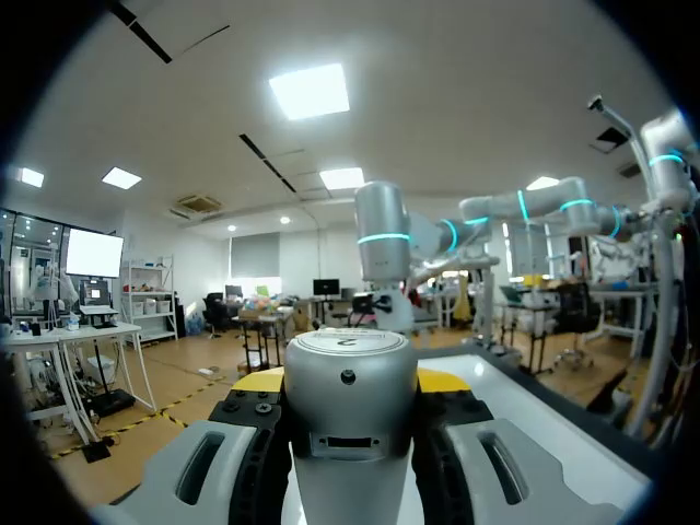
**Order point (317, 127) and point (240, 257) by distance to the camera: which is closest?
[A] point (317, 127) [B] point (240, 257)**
A

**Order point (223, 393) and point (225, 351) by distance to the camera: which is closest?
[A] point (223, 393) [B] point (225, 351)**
A

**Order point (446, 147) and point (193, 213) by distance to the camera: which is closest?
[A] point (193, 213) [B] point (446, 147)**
B

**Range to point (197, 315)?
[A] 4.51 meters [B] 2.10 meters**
A

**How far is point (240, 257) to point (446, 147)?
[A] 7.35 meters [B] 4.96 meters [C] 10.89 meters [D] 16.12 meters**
B

